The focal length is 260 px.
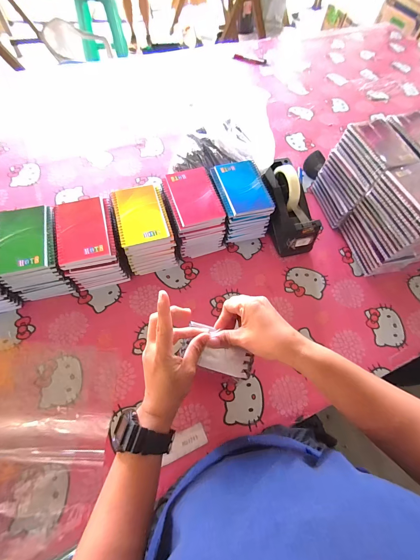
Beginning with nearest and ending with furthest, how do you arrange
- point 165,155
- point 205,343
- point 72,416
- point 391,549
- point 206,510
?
point 391,549, point 206,510, point 205,343, point 72,416, point 165,155

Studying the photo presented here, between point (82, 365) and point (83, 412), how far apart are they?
0.074 meters

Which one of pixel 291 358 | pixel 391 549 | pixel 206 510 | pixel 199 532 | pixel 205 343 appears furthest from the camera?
pixel 205 343

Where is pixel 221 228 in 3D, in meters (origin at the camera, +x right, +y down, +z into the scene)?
(0.023, -0.099, 0.504)

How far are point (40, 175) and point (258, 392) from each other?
0.701 meters

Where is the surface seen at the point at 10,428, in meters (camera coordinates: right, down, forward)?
(-0.306, 0.227, 0.401)

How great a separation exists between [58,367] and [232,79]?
103.3 cm

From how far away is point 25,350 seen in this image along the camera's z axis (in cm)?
45.5

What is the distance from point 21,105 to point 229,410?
3.369 ft

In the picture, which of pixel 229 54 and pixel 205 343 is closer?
pixel 205 343

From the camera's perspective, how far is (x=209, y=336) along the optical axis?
0.344m

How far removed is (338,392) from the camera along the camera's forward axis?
287mm

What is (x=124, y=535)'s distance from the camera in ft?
0.832

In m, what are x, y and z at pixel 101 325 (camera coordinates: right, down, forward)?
(-0.201, 0.084, 0.482)

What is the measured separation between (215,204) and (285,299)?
0.233 metres

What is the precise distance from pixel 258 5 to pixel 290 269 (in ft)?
7.121

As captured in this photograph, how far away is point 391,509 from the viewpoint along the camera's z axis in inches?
7.03

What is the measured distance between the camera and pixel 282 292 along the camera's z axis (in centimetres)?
53.3

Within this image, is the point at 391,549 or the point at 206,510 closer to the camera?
the point at 391,549

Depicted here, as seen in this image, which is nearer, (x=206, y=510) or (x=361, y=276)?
(x=206, y=510)

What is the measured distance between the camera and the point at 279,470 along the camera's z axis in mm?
255

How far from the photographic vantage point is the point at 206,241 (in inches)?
21.56

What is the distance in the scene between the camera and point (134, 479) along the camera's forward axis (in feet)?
0.892
